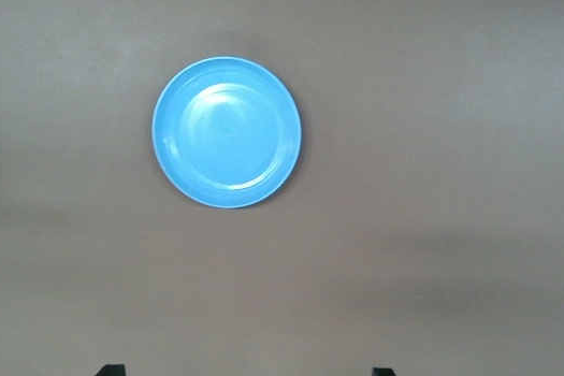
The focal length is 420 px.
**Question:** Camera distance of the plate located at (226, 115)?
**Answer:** It's 56.7 centimeters away.

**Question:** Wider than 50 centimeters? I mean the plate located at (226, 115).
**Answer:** no

